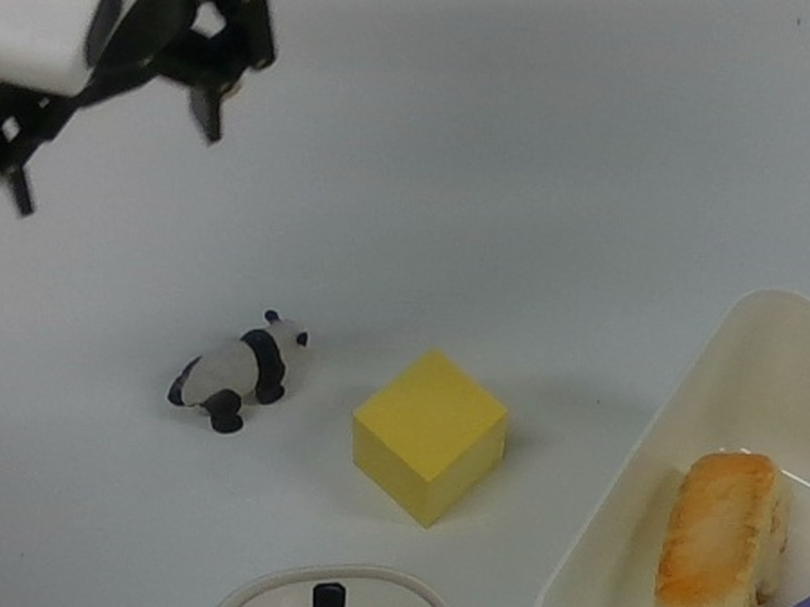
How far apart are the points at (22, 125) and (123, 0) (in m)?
0.129
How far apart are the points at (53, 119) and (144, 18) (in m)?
0.081
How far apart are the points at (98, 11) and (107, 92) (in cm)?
14.3
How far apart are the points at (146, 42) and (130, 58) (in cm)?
0.9
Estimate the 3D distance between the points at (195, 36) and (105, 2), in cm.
17.1
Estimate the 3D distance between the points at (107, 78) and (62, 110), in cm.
2.4
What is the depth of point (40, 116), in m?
0.657
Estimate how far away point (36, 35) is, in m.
0.525
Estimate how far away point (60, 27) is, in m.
0.527
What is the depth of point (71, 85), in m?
0.536
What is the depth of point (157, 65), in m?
0.658
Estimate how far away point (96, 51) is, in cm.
54.5
